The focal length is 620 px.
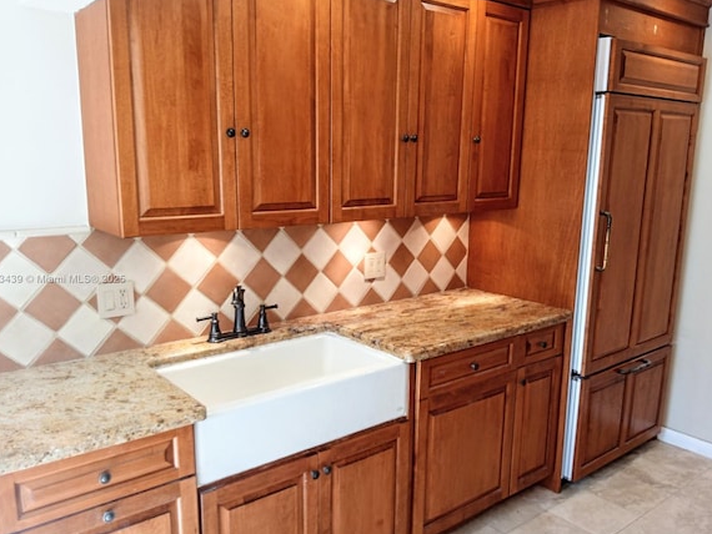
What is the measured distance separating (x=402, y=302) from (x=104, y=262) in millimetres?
1295

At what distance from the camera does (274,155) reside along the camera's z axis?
2.00 metres

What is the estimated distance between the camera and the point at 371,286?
2715 millimetres

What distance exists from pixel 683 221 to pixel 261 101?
222 cm

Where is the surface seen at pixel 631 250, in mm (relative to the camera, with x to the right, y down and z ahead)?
(1240, -76, 2786)

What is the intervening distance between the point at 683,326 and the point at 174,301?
2.57 metres

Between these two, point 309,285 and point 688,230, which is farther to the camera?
point 688,230

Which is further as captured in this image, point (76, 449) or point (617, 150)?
point (617, 150)

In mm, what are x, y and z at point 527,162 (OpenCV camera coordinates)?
(759, -460, 2746)

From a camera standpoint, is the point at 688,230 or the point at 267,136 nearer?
the point at 267,136

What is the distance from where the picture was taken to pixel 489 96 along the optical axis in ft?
8.46

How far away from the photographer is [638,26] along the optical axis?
263 cm

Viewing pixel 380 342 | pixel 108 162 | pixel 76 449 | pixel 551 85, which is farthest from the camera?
pixel 551 85

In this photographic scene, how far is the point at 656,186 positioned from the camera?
283 centimetres

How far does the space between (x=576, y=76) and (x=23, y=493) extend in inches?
93.6

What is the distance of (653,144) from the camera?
2.75 m

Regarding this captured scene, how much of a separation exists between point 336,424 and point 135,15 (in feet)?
4.30

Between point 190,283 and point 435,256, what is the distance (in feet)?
4.00

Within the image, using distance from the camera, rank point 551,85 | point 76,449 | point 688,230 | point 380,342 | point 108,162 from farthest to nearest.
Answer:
point 688,230 > point 551,85 > point 380,342 > point 108,162 > point 76,449

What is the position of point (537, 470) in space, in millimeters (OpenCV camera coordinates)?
(805, 905, 2727)

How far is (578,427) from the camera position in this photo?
2.76m

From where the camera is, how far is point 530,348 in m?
2.54

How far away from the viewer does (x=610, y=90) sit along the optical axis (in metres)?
2.47
